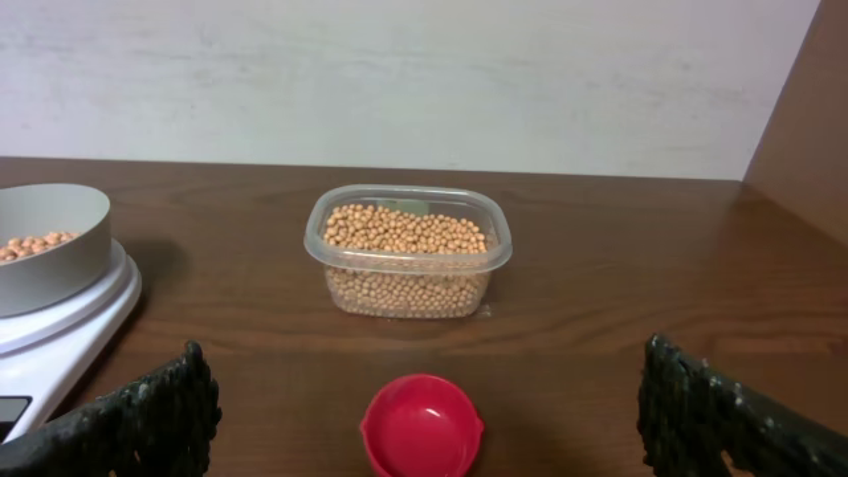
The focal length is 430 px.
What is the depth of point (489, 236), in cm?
36.4
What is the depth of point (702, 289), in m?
0.405
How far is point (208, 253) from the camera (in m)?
0.422
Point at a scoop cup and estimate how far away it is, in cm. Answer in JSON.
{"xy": [422, 427], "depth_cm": 25.1}
